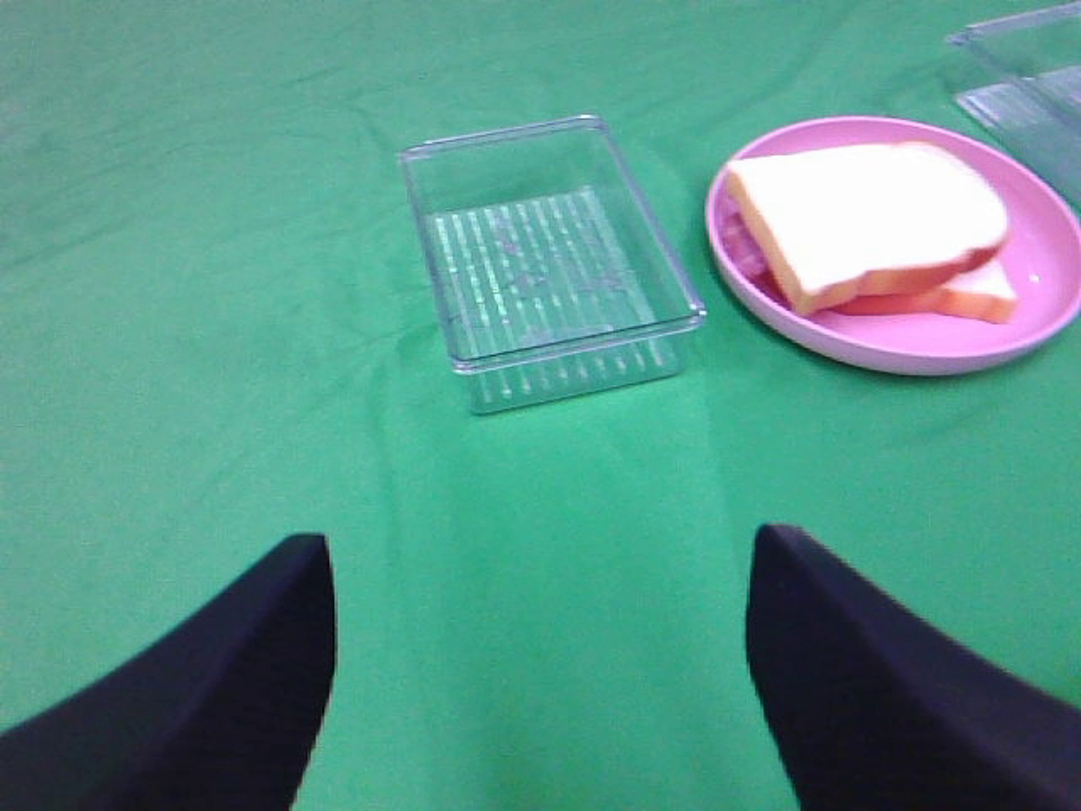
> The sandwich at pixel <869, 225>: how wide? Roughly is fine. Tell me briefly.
My estimate is 5 inches.
